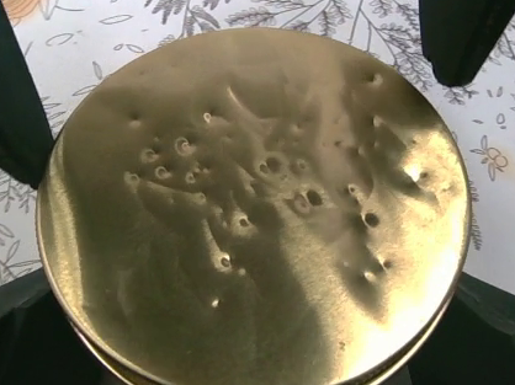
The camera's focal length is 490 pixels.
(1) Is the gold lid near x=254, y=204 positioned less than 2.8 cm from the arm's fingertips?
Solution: no
